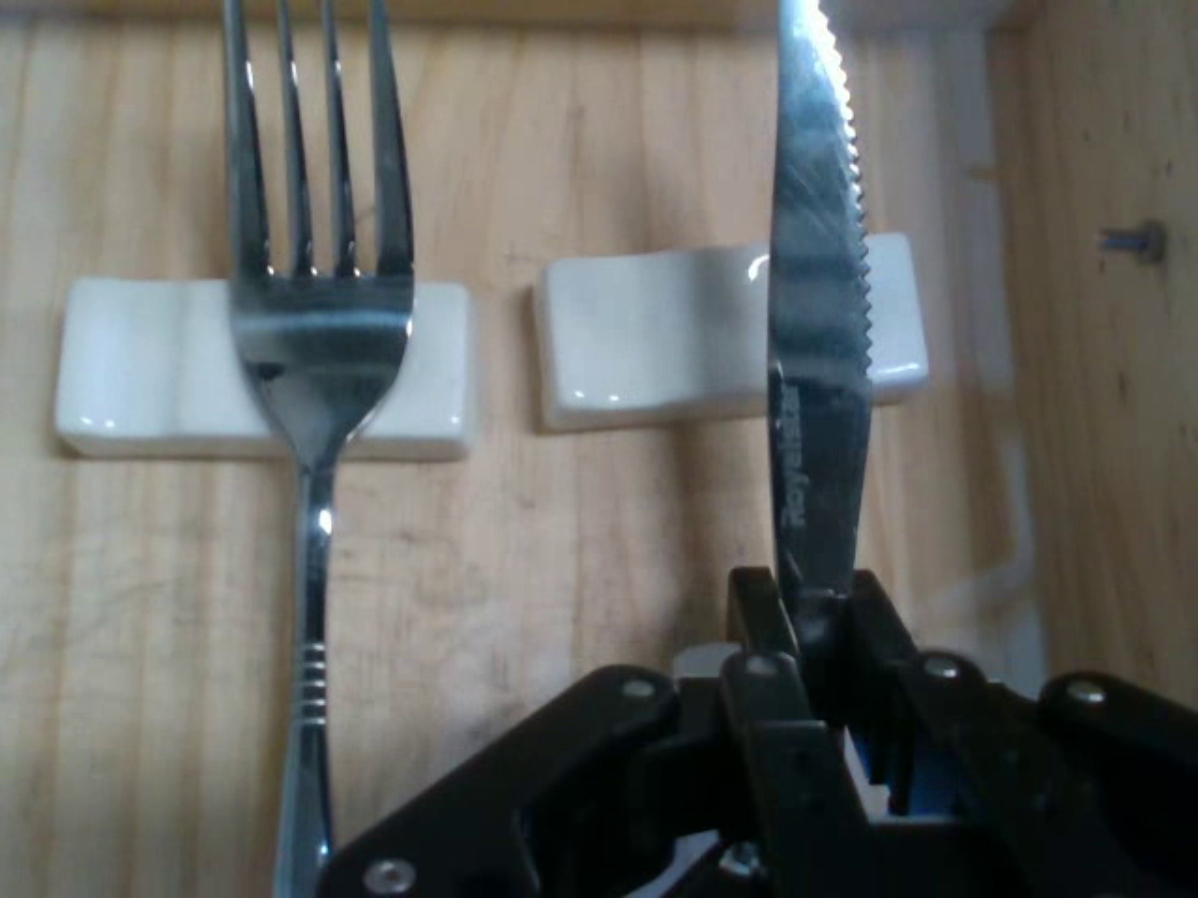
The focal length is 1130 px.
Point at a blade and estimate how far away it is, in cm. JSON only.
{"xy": [817, 244], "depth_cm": 17.4}
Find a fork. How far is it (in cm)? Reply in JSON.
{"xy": [319, 337], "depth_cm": 21.0}
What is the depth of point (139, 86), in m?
0.241
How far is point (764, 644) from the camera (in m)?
0.155
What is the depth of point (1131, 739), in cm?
12.6
